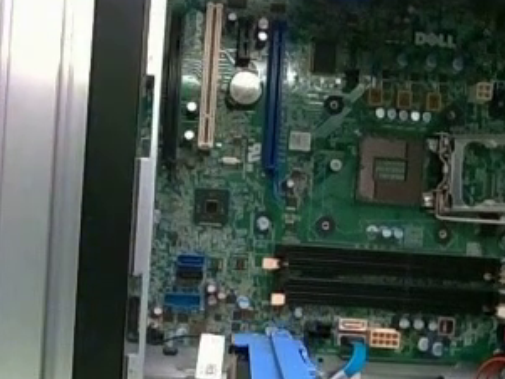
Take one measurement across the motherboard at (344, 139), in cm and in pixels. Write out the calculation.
Physical span ≈ 22.0 cm
Endpoints: (326, 352), (356, 1)
Apparent span = sqrt((356 - 326)^2 + (352 - 1)^2) = 352 px
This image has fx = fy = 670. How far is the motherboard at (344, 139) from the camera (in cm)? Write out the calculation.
Depth = focal length * physical span / apparent span = 670 * 22.0 / 352 = 41.9 cm
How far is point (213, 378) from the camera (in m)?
0.353
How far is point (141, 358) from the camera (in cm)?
26.3
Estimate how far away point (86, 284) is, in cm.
24.9
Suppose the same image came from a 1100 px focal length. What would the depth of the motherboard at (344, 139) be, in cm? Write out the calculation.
Depth = focal length * physical span / apparent span = 1100 * 22.0 / 352 = 68.8 cm
